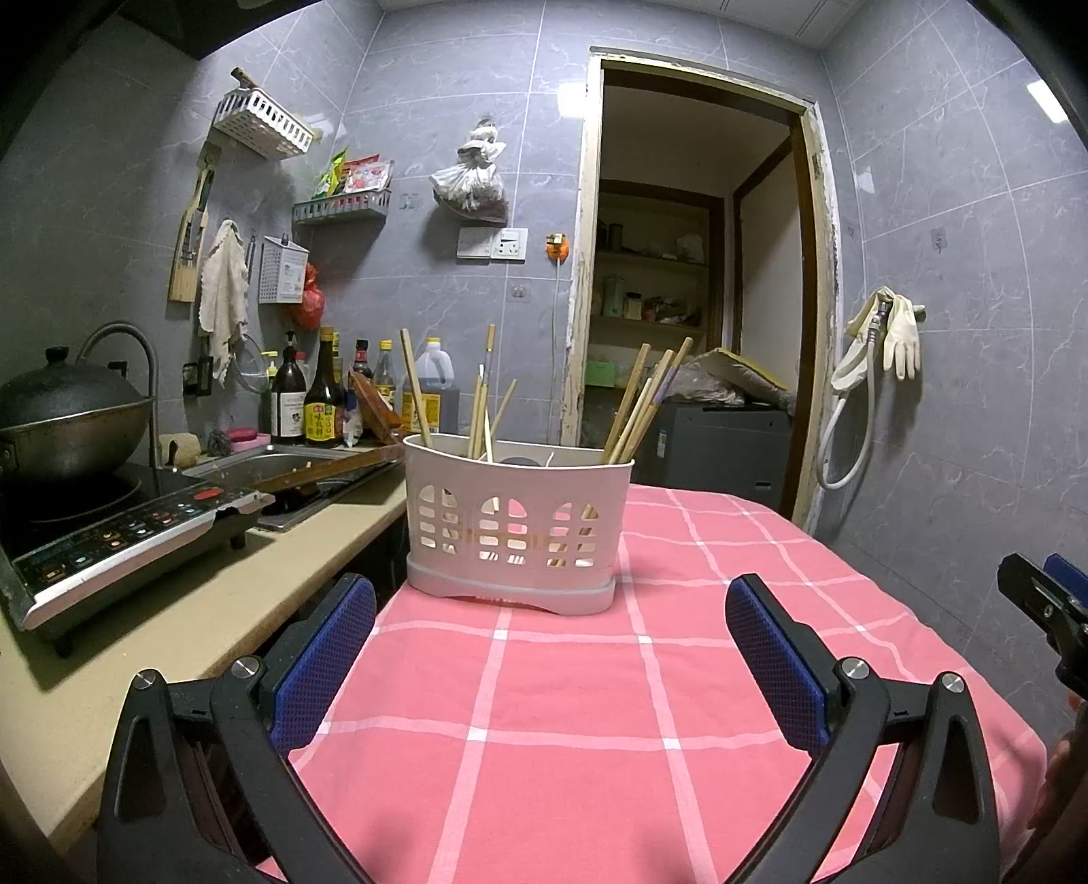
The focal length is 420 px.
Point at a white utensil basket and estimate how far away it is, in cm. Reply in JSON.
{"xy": [504, 532], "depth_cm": 31.4}
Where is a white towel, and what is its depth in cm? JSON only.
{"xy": [224, 274], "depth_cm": 60.3}
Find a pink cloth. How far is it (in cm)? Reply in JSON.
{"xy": [485, 744], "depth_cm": 18.1}
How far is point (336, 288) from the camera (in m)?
0.958
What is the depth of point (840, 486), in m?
0.909
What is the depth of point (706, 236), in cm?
203.0
